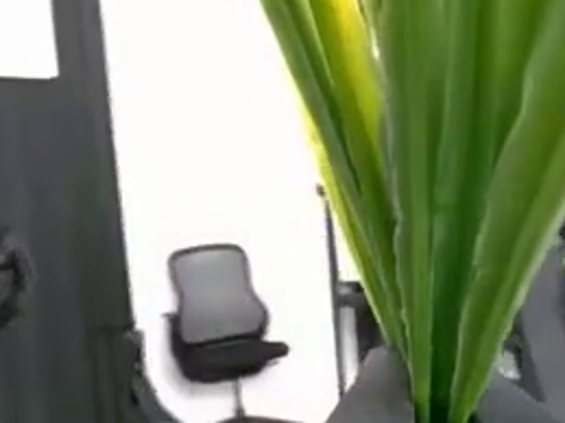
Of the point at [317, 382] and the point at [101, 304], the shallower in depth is the point at [101, 304].
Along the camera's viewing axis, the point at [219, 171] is 338 centimeters out.
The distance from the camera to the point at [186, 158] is 335 centimeters.
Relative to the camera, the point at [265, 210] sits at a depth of 342 centimeters.
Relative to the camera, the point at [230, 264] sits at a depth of 343 centimeters.
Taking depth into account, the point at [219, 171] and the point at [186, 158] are 16 centimeters apart.
